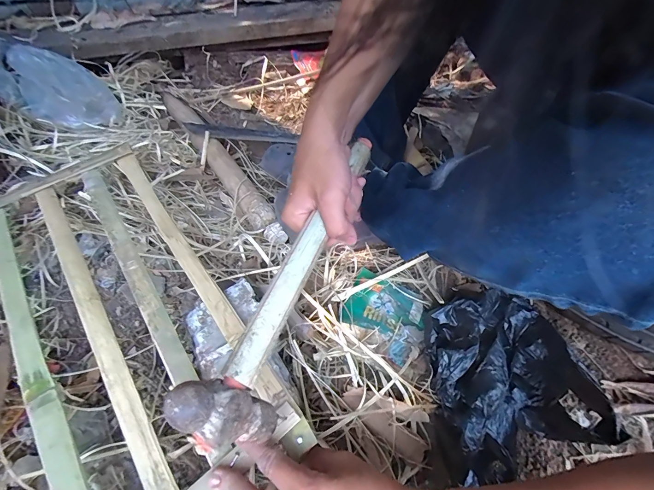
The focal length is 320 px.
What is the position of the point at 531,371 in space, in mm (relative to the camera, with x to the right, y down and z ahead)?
(240, 149, 374)

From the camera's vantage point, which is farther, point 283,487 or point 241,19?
point 241,19

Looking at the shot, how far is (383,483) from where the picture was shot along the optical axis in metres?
0.24

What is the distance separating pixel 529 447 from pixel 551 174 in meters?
0.33

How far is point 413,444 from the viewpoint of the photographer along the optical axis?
1.083ft

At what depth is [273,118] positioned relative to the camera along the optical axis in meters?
0.80

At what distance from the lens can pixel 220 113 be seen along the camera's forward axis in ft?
2.60

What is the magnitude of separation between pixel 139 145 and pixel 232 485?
0.59m

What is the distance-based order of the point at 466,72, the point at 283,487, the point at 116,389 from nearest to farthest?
the point at 283,487 → the point at 116,389 → the point at 466,72

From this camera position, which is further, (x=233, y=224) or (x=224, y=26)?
(x=224, y=26)

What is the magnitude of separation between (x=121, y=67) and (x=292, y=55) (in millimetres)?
432

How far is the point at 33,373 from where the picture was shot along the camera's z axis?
1.023 feet

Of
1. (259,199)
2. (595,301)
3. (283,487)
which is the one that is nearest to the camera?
(595,301)

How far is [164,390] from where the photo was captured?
1.230 ft

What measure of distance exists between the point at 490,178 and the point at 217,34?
0.87m

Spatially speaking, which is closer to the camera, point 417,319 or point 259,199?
point 417,319

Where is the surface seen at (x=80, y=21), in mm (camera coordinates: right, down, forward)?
(-622, -563, 802)

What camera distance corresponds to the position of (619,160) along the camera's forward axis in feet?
0.46

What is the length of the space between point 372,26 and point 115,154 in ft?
1.36

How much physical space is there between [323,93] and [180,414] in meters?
0.28

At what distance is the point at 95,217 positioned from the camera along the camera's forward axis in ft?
1.67

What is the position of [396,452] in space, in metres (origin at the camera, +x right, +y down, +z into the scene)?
(0.071, 0.214, 0.327)

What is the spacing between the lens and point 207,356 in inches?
13.01
